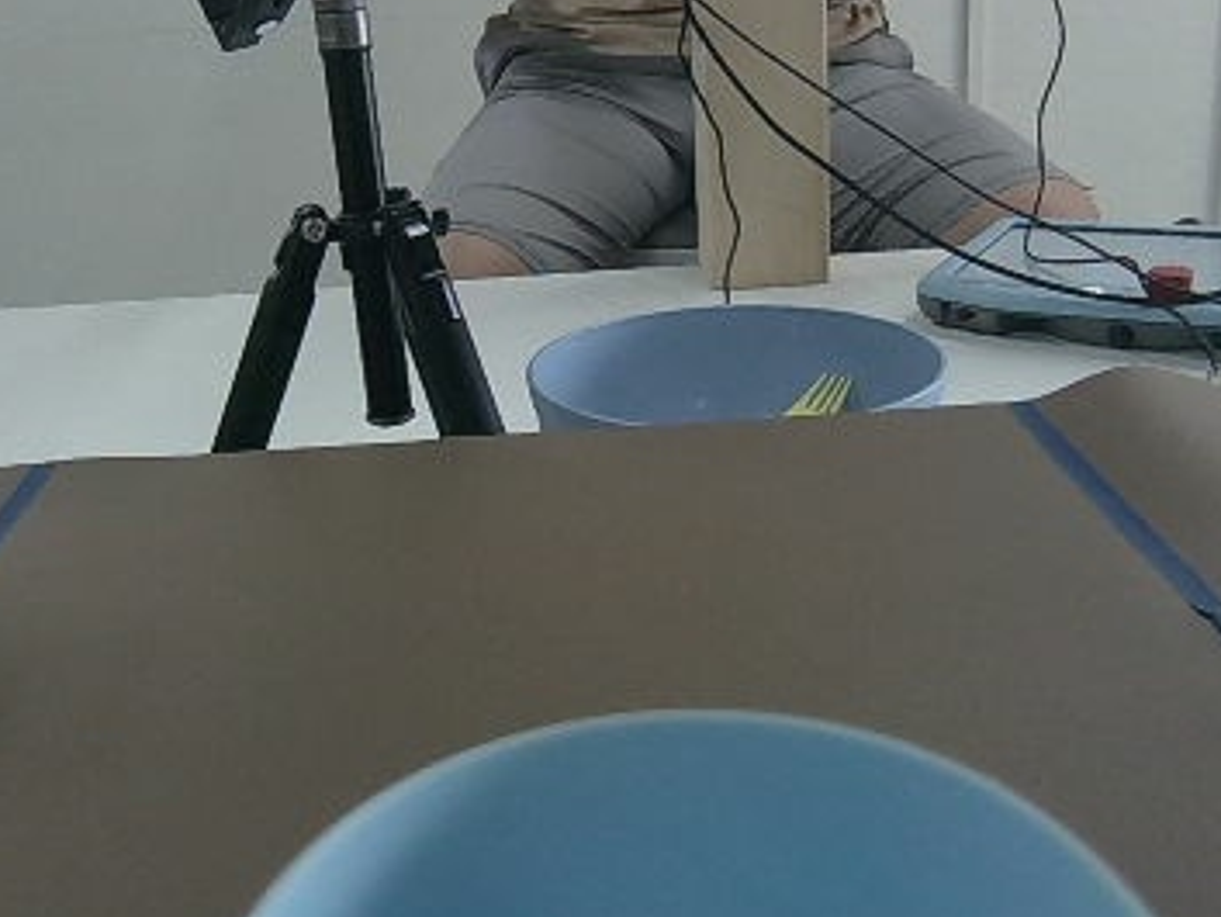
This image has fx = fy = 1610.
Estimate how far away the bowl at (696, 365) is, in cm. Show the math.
True size ≈ 19.6 cm
Edge pixels: (527, 374), (937, 350)
Apparent size = √((937 - 527)² + (374 - 350)²) = 411 px
Distance = focal length × true size / apparent size = 1610 × 19.6 / 411 = 76.8 cm
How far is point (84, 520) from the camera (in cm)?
59.8
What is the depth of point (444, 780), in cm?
20.5
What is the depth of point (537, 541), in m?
0.55
